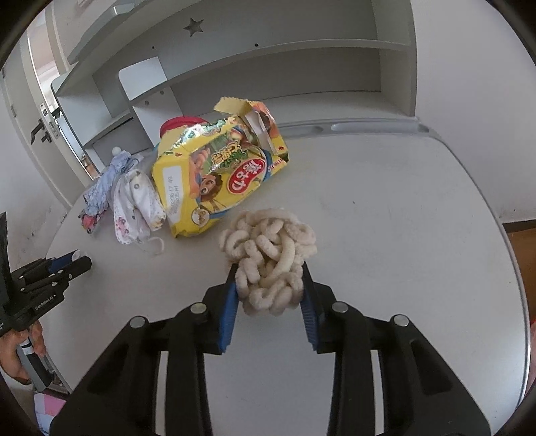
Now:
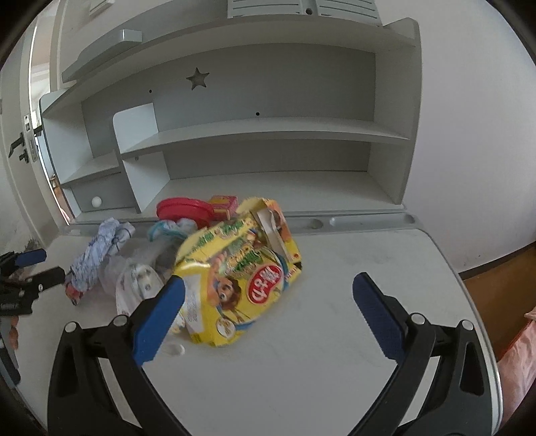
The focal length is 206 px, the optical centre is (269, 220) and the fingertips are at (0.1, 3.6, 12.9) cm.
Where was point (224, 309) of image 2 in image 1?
[203, 200]
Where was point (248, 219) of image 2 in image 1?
[231, 118]
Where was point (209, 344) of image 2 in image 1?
[183, 234]
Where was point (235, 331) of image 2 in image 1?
[209, 219]
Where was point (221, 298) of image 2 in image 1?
[202, 191]
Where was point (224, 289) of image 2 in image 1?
[207, 183]
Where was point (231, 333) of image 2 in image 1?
[205, 221]
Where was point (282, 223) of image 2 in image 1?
[272, 124]
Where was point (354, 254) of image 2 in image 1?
[353, 154]
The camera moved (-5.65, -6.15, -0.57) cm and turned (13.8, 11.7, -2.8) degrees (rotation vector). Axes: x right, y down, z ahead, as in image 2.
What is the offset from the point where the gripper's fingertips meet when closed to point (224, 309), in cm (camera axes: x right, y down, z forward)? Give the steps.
Match in image 1: (203, 200)
Lens distortion: small
With the camera's turn undone = (203, 200) rotated by (-13.8, -11.7, 2.8) degrees = (152, 246)
Shift in x = 152 - 224 = -72 px
Pixels from centre = 152 - 269 = -117 px
Depth = (focal length · move right - pixels from centre · move ahead) / shift = (206 · (-5.65) - (-117) · (-0.57)) / (-72) = (-1163.9 - 66.69) / (-72) = -1230.59 / (-72) = 17.1 cm
Right of the camera ≈ -4.0 cm
Down from the camera ≈ 8.0 cm
From the fingertips = (right, down, depth) - fingertips = (-4.0, 8.0, 17.1) - (0.1, 3.6, 12.9) = (-4.1, 4.4, 4.2) cm
Between the fingers? no
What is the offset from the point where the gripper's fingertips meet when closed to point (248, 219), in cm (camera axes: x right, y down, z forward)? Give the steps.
Match in image 1: (231, 118)
Lens distortion: large, but it has little effect on this depth
With the camera's turn undone = (231, 118) rotated by (-13.8, -11.7, 2.8) degrees = (194, 168)
Shift in x = 194 - 248 = -54 px
Pixels from centre = 194 - 269 = -75 px
Depth = (focal length · move right - pixels from centre · move ahead) / shift = (206 · (-5.65) - (-75) · (-0.57)) / (-54) = (-1163.9 - 42.75) / (-54) = -1206.65 / (-54) = 22.3 cm
Right of the camera = (x - centre x) · depth / focal length = (248 - 269) · 22.3 / 206 = -2.3 cm
Down from the camera = (y - centre y) · depth / focal length = (219 - 220) · 22.3 / 206 = -0.1 cm
From the fingertips = (right, down, depth) - fingertips = (-2.3, -0.1, 22.3) - (0.1, 3.6, 12.9) = (-2.4, -3.7, 9.4) cm
Between the fingers? no
